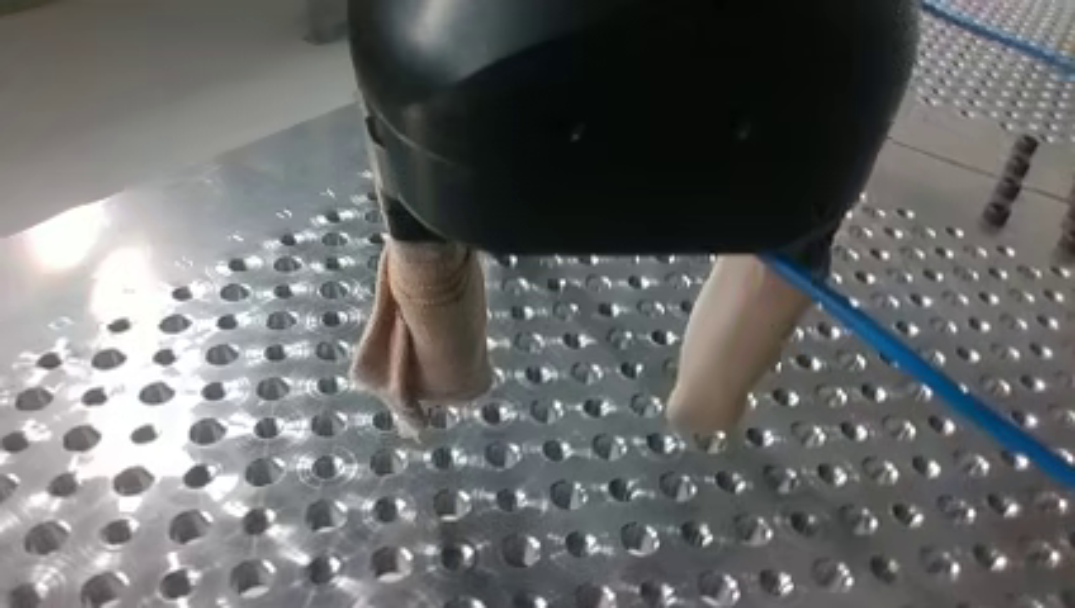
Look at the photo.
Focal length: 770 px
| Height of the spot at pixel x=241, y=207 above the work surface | 0.0 centimeters |
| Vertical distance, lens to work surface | 14.9 centimeters |
